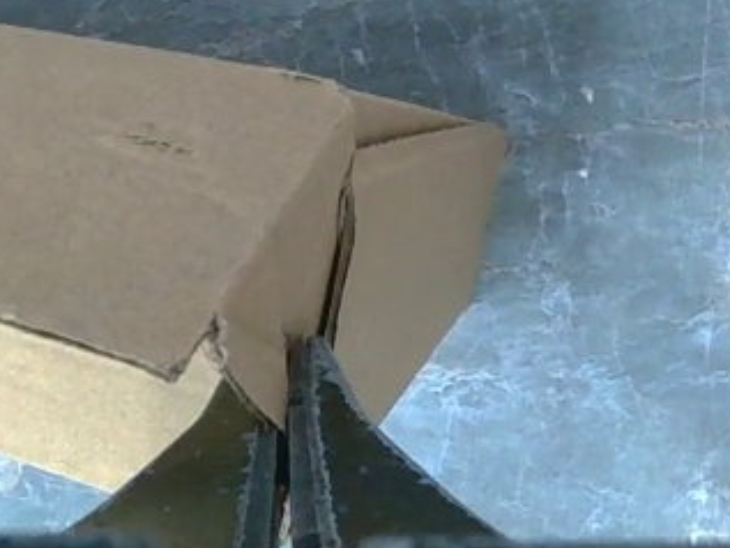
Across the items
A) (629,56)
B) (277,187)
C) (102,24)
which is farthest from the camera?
(102,24)

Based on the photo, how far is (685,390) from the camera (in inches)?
12.50

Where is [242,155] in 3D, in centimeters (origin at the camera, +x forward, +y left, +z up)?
(14.5, 1.8, 1.7)

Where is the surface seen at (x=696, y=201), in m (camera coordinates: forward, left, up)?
(0.306, -0.099, 0.022)

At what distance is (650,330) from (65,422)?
0.212 m

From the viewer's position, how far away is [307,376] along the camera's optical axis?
0.405 ft

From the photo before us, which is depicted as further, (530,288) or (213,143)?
(530,288)

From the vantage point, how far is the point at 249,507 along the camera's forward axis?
0.085 m

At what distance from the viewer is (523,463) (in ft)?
1.102

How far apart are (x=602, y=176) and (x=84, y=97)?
19.2cm

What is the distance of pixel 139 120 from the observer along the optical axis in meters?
0.154

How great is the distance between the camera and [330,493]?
8.8cm

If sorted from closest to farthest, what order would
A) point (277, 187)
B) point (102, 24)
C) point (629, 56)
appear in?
point (277, 187)
point (629, 56)
point (102, 24)

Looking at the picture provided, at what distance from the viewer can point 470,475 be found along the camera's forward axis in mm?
341

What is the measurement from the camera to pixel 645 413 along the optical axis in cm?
32.2

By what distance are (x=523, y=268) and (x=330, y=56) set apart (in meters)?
0.093

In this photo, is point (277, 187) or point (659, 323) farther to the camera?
point (659, 323)

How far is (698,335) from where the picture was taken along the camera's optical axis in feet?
1.027

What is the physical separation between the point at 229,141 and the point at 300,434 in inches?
2.30

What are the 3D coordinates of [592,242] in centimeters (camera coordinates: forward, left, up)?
(31.6, -7.0, 1.0)

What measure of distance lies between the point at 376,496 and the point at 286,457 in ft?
0.057

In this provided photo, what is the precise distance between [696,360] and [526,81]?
0.331 feet
